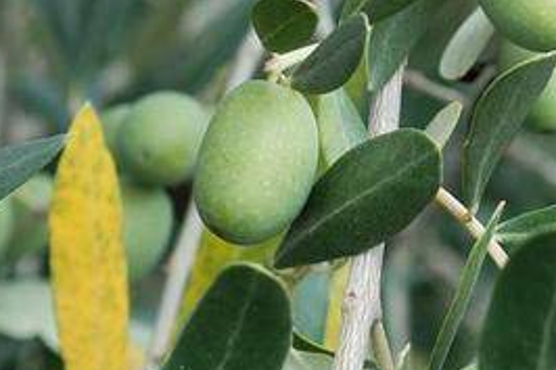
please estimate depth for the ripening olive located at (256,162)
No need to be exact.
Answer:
~35 centimetres
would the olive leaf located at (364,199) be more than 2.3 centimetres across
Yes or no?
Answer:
No
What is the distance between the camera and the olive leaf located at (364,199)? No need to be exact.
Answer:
~35 centimetres
